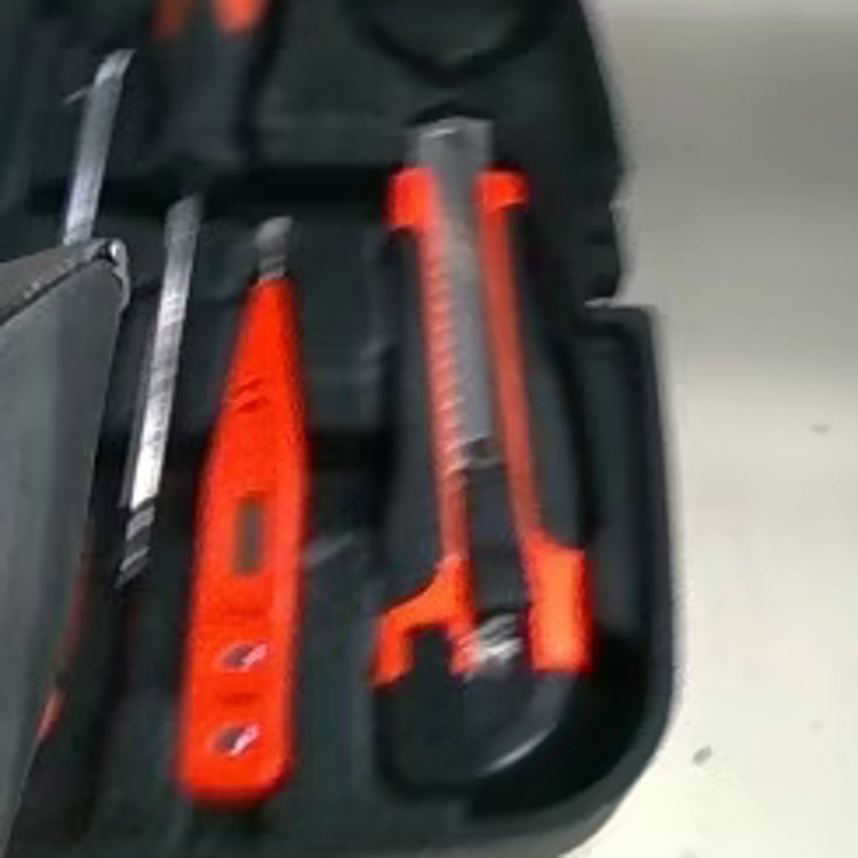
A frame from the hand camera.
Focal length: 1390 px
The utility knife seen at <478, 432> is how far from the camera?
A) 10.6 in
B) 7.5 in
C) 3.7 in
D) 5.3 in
A

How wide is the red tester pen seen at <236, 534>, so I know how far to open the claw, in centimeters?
2.0 cm

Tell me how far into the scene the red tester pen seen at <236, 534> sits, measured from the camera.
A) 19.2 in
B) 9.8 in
B

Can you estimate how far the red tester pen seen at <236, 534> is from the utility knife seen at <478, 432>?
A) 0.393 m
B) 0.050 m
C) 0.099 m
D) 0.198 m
B

